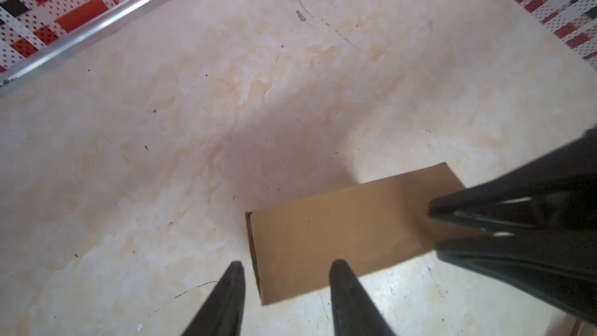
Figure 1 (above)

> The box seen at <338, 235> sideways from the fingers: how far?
Right 32 millimeters
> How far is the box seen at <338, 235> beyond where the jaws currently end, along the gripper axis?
About 40 millimeters
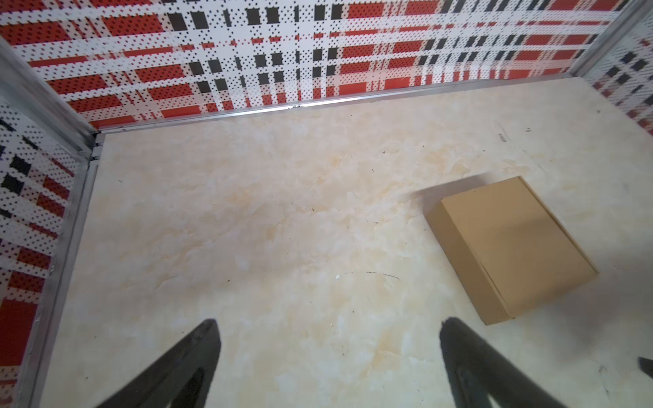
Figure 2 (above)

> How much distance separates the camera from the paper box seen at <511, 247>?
About 300 millimeters
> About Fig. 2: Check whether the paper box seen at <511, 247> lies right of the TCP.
Yes
